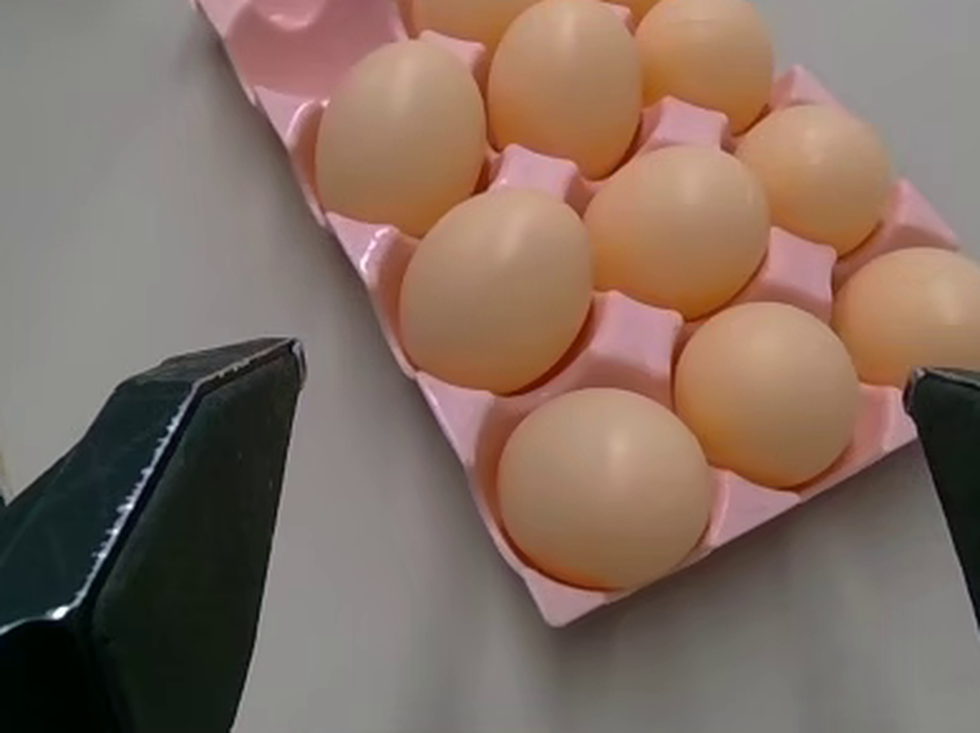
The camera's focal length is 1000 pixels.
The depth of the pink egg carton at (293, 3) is 12 inches.
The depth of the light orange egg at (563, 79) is 9 inches.
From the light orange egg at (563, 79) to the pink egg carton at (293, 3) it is 4 inches.
